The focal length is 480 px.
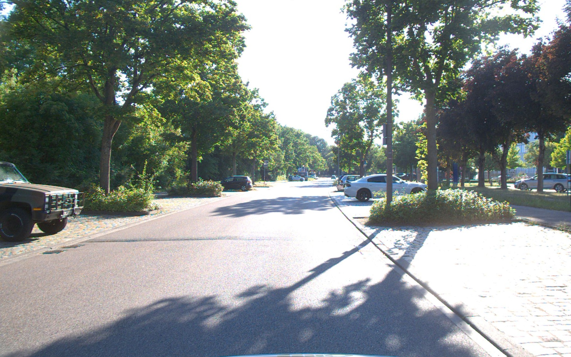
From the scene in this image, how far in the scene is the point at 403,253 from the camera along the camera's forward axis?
31.8 feet

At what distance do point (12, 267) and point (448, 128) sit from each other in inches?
1740

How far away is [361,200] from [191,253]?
19.6m

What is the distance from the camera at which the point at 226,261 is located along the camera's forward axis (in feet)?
29.1

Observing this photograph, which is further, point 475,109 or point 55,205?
point 475,109

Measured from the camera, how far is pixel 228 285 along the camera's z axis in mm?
6839

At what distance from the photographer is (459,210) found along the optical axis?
49.5 ft

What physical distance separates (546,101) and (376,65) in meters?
17.5

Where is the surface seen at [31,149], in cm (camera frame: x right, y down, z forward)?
(-1574, -151, 2923)

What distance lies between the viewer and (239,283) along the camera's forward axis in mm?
7016

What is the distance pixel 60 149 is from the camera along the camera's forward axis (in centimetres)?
2585

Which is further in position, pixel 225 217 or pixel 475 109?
pixel 475 109

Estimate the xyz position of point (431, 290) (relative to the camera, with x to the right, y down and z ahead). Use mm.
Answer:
(1971, 1526, 6697)

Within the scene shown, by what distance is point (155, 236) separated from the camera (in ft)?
42.8

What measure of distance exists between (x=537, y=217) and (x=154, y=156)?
118 ft

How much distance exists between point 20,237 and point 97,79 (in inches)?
493

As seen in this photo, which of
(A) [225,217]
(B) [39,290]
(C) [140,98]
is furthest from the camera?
(C) [140,98]

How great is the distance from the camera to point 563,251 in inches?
365

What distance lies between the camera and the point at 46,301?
6131 millimetres

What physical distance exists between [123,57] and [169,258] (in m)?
8.65

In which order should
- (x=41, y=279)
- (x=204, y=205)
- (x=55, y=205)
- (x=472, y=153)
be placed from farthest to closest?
(x=472, y=153) → (x=204, y=205) → (x=55, y=205) → (x=41, y=279)

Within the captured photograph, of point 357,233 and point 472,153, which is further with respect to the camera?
point 472,153

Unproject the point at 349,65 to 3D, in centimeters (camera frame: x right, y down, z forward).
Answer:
(200, -351, 1603)
